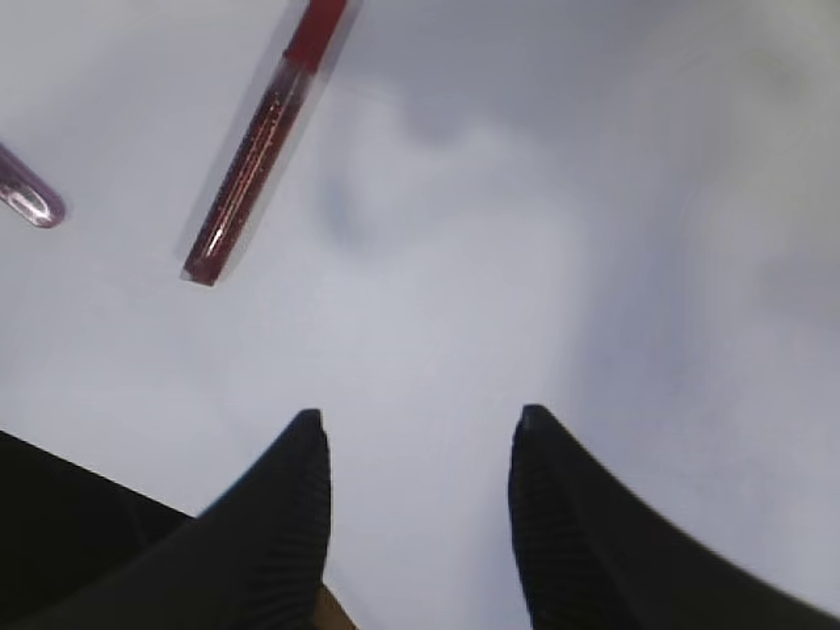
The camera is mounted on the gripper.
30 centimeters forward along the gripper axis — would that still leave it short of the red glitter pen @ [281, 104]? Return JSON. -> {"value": false}
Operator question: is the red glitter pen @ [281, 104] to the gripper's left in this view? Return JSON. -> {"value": true}
